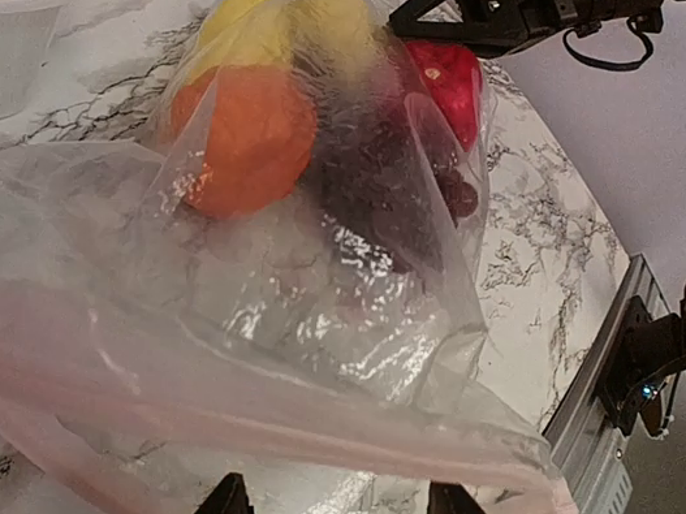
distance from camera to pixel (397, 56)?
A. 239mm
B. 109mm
A

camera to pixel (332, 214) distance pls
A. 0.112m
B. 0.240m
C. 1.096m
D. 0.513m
B

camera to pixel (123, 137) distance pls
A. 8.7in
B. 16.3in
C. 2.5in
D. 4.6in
A

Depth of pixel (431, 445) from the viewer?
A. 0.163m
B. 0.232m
B

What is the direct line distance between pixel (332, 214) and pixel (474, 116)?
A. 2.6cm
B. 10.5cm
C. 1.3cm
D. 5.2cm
B

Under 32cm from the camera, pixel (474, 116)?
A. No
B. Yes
B

